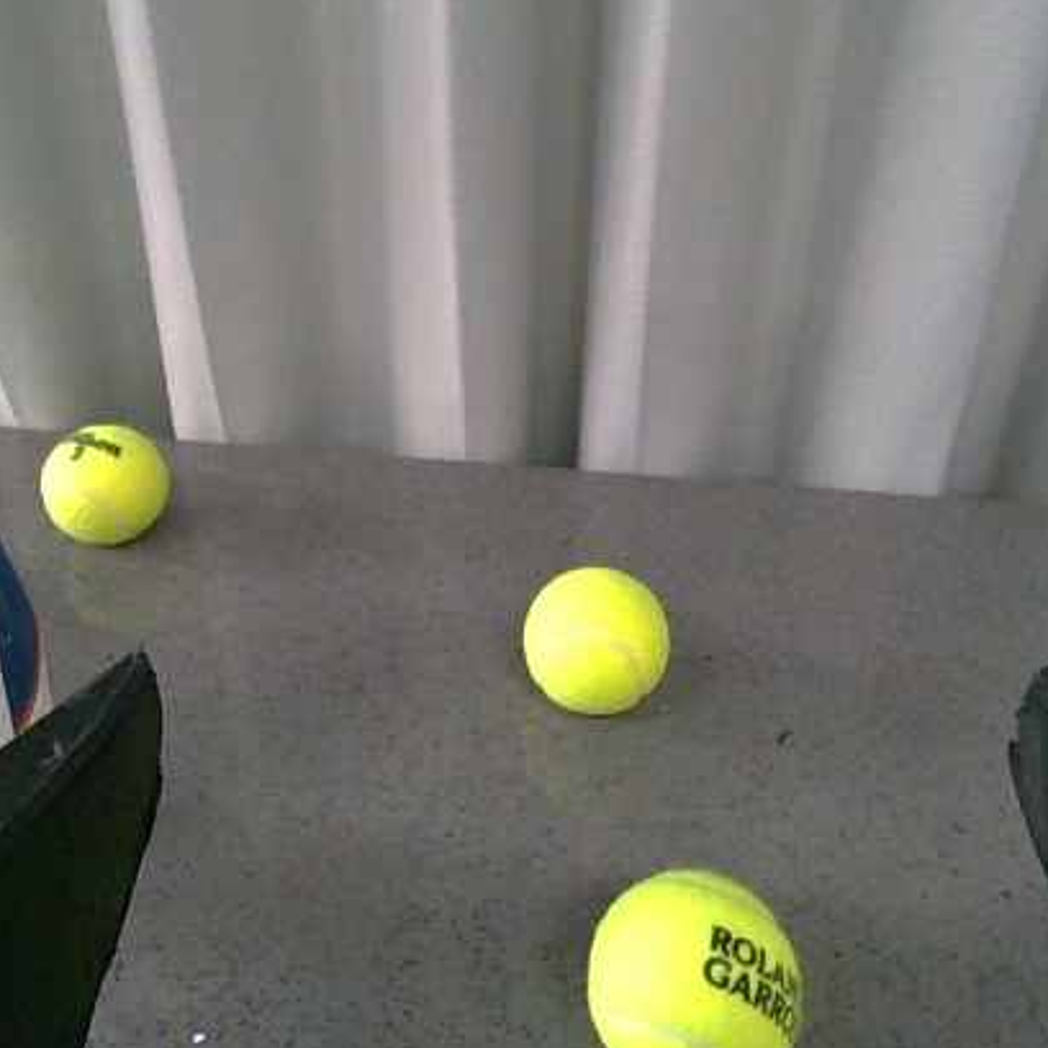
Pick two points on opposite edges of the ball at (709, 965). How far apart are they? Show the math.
True size ≈ 6.6 cm
Endpoints: (586, 965), (800, 965)
Apparent size = 800 − 586 = 214 px
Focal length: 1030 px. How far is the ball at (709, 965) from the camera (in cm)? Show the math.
Distance = focal length × true size / apparent size = 1030 × 6.6 / 214 = 31.8 cm
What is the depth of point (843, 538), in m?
0.616
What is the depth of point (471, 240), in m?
0.599
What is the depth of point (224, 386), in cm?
67.4
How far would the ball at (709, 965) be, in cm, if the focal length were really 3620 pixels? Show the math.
Distance = focal length × true size / apparent size = 3620 × 6.6 / 214 = 111.6 cm
